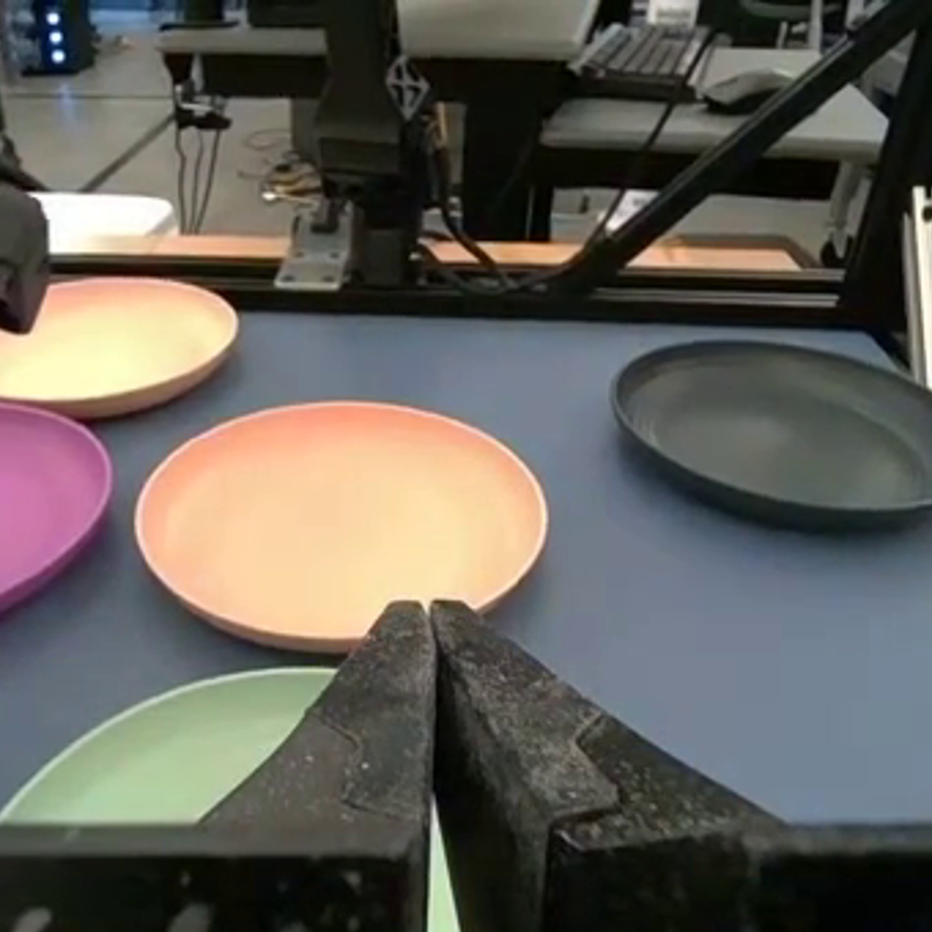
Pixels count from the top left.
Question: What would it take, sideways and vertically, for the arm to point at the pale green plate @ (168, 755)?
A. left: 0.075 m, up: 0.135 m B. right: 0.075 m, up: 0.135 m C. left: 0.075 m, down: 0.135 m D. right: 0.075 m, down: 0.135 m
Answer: C

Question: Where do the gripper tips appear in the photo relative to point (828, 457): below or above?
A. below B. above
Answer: A

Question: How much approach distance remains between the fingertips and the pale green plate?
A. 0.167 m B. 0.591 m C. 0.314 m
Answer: A

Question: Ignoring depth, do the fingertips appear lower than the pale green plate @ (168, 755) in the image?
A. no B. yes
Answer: A

